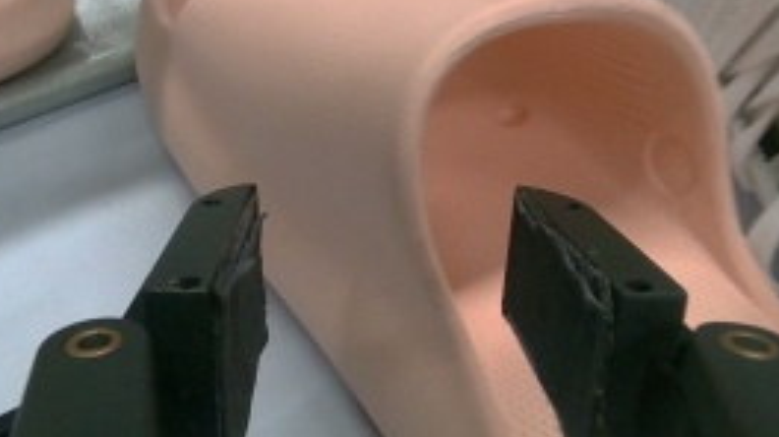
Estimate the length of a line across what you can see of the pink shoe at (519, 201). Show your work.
Physical span ≈ 10.0 cm
Edge pixels: (320, 342), (708, 68)
Span in pixels = √((708 - 320)² + (342 - 68)²) = 475 px
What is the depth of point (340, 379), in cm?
15.5
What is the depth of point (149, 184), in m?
0.182
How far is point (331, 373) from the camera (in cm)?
15.5
